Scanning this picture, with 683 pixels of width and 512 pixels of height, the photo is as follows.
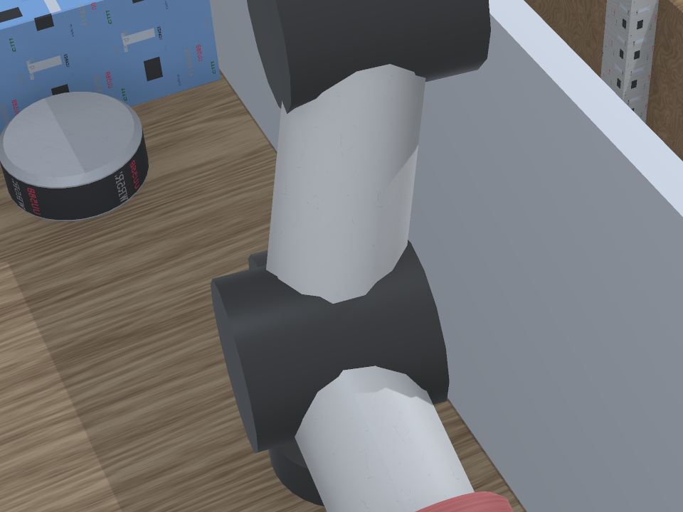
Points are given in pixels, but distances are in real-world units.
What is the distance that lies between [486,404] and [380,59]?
1.745ft

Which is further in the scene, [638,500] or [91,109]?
[91,109]

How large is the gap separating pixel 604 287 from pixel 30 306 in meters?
0.32

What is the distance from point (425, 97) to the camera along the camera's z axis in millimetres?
886

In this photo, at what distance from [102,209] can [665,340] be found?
0.35 m

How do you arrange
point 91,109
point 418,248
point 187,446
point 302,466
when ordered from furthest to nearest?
1. point 418,248
2. point 91,109
3. point 187,446
4. point 302,466

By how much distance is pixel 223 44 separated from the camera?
1.27 m

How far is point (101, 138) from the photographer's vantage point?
2.946 feet

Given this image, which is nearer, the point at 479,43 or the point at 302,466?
the point at 479,43

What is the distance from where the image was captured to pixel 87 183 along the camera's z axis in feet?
2.88

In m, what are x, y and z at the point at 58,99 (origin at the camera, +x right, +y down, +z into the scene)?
(-0.170, -0.094, 0.926)

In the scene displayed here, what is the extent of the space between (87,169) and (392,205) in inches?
16.71

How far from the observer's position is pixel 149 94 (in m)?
0.97

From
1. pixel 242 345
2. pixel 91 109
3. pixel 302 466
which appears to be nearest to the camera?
pixel 242 345

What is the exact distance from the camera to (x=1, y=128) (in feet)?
3.09

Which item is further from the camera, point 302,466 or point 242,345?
point 302,466

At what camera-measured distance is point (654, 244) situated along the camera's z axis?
0.69 meters

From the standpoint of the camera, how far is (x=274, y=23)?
18.43 inches

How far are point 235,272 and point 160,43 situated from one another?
17.2 cm

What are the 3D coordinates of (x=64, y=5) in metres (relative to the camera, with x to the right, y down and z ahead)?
(-0.163, -0.148, 0.909)

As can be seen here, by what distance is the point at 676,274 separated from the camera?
2.227 ft

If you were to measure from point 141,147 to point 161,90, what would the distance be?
0.268 ft

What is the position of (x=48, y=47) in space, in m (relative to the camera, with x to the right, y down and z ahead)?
(-0.174, -0.124, 0.918)
